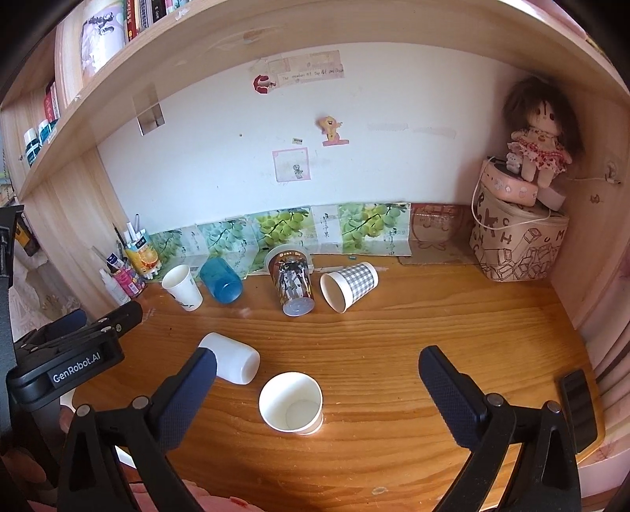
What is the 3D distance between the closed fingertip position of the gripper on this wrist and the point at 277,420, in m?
0.203

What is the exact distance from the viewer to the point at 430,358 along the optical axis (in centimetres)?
9.4

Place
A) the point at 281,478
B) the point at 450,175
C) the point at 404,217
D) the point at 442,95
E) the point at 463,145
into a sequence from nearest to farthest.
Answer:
the point at 281,478 < the point at 442,95 < the point at 463,145 < the point at 450,175 < the point at 404,217

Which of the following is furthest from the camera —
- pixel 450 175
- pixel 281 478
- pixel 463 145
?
pixel 450 175

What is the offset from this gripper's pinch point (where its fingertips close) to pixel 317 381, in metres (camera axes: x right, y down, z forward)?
(-0.003, 0.116, 0.209)

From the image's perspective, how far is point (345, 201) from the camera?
49.6cm

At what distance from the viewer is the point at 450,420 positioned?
7.0 cm

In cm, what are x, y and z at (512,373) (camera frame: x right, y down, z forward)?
(30.7, 15.2, 27.1)

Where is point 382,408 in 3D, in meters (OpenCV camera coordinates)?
(0.087, 0.178, 0.292)

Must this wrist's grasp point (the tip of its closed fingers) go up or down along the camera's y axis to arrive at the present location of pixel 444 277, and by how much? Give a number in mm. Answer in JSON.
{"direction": "up", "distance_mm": 38}

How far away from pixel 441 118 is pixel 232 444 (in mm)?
647

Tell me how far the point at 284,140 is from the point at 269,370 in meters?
0.417

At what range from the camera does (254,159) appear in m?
0.447

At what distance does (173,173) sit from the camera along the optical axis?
0.472 metres

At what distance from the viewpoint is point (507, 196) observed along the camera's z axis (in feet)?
1.037

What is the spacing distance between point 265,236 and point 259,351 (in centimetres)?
29.6

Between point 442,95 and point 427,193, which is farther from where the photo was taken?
point 427,193

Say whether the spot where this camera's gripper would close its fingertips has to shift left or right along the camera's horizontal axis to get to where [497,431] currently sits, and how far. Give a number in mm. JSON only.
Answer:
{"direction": "right", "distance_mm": 52}

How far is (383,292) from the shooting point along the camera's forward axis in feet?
1.456

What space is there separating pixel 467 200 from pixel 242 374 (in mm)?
554

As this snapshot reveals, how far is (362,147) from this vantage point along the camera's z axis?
41.1cm

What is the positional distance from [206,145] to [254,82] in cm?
17.3

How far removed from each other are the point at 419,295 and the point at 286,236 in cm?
33.1

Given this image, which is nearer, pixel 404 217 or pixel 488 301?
pixel 488 301

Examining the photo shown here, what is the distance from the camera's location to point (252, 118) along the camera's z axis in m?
0.385

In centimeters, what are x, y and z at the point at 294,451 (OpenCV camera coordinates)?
(-3.2, 23.0, 26.3)

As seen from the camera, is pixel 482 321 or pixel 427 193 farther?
pixel 427 193
